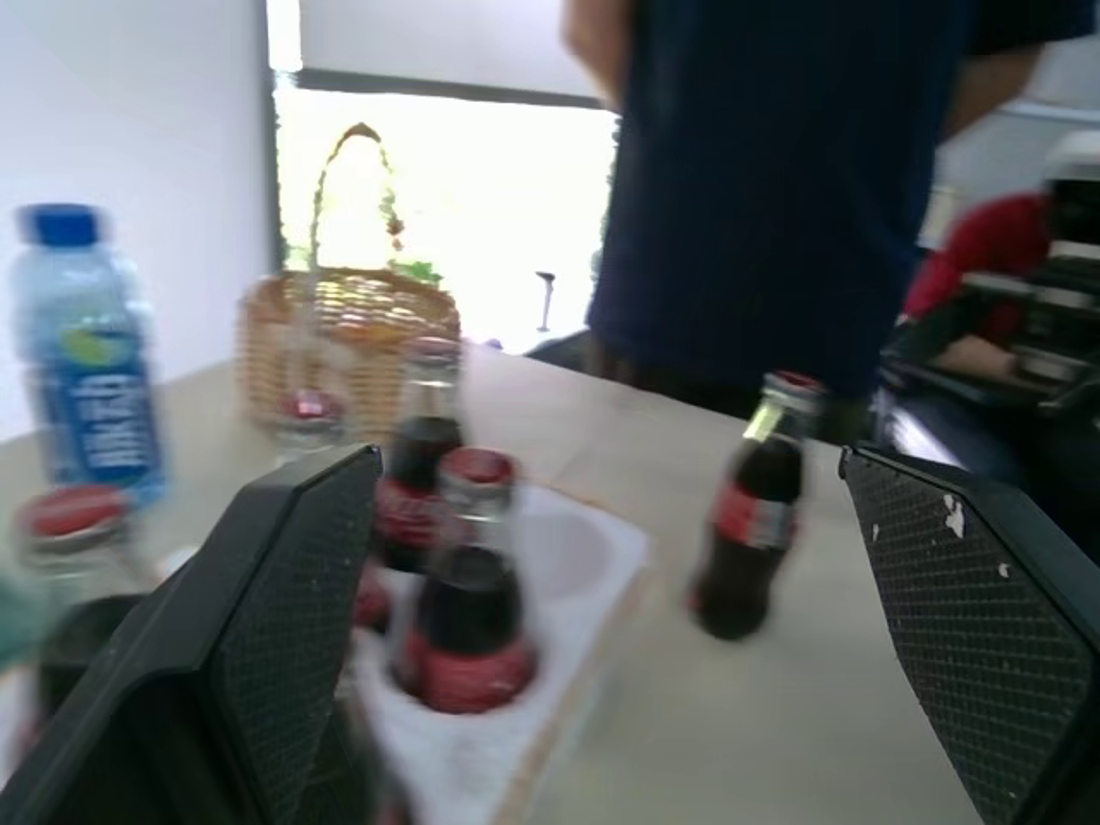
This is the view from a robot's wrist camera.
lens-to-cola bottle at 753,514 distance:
0.39 m.
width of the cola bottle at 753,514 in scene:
0.05 m.
